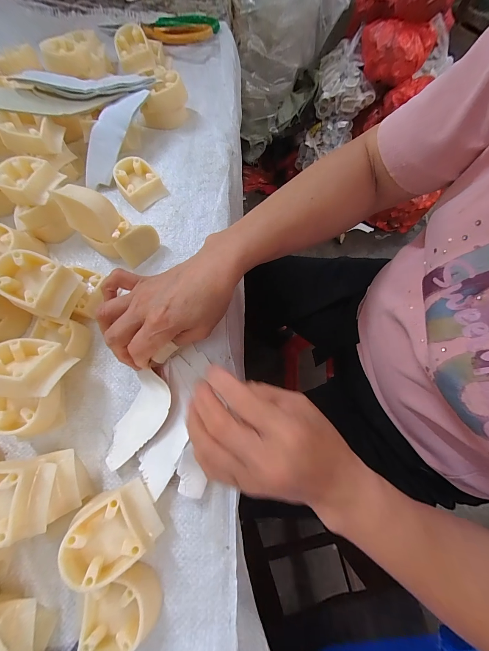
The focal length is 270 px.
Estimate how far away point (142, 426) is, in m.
0.23
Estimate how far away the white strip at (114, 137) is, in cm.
32.3
